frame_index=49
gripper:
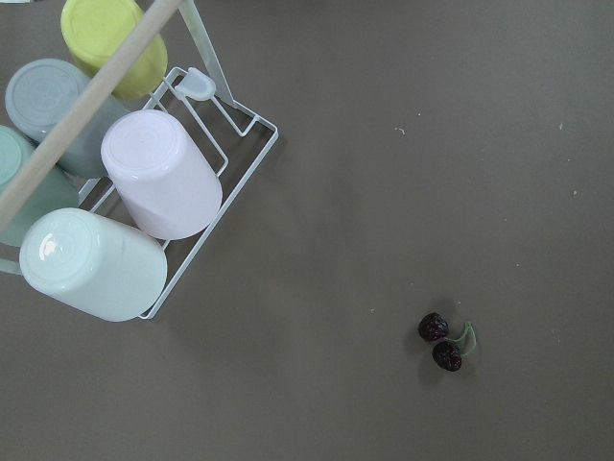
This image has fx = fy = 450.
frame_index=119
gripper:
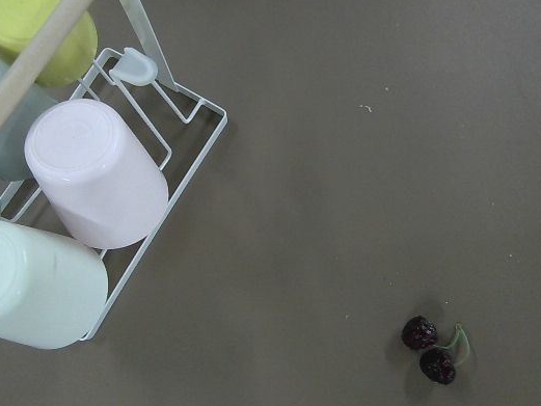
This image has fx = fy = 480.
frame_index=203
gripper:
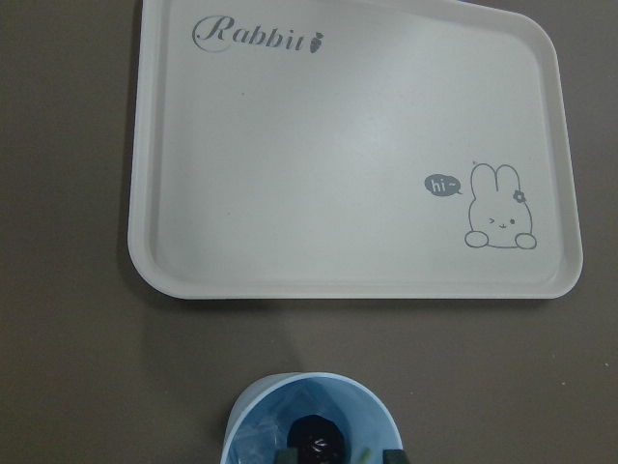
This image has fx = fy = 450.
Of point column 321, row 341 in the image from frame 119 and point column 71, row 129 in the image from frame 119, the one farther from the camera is point column 321, row 341 in the image from frame 119.
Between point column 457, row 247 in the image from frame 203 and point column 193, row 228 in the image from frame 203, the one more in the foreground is point column 193, row 228 in the image from frame 203.
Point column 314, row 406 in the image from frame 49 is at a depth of 410 millimeters.
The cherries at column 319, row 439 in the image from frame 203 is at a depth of 235 millimeters.
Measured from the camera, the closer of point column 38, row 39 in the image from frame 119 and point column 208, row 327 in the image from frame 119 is point column 38, row 39 in the image from frame 119.
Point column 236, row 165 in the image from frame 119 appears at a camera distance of 426 millimeters.
